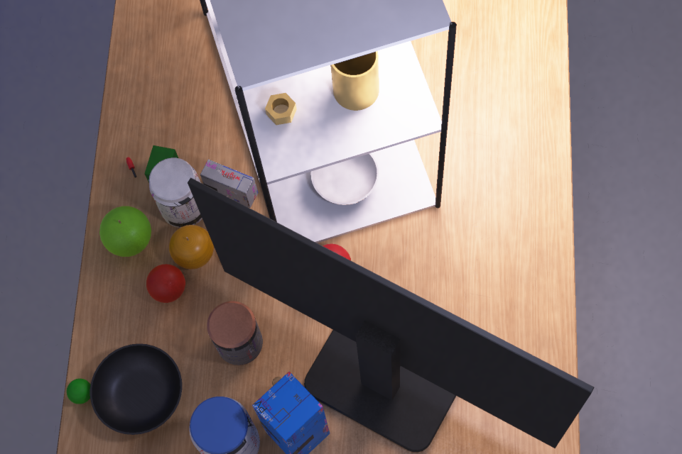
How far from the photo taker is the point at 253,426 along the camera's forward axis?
176.2 cm

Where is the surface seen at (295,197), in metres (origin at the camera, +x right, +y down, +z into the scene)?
(-0.075, -0.049, 1.970)

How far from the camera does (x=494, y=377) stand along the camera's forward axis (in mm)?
1516

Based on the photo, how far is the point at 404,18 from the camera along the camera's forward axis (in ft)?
4.701

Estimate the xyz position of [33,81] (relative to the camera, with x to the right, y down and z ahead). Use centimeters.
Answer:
(-77.9, -37.0, 301.1)

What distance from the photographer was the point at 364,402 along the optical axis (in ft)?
6.029

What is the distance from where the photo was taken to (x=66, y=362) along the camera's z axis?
273.8 cm

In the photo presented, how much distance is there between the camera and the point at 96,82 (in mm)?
3001

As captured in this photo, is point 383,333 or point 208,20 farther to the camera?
point 208,20

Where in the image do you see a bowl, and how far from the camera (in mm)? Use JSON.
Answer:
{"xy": [136, 389], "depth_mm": 1868}

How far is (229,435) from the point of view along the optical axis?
169.3cm

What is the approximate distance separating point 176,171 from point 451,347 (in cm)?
59.7

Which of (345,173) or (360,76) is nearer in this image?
(360,76)

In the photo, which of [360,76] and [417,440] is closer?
[360,76]

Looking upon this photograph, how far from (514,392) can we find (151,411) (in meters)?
0.616

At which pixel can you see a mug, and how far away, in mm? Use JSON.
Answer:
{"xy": [359, 86], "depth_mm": 1639}

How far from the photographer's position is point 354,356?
1.865m

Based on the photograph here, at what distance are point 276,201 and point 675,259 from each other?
1.196 m

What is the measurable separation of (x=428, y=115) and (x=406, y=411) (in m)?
0.465
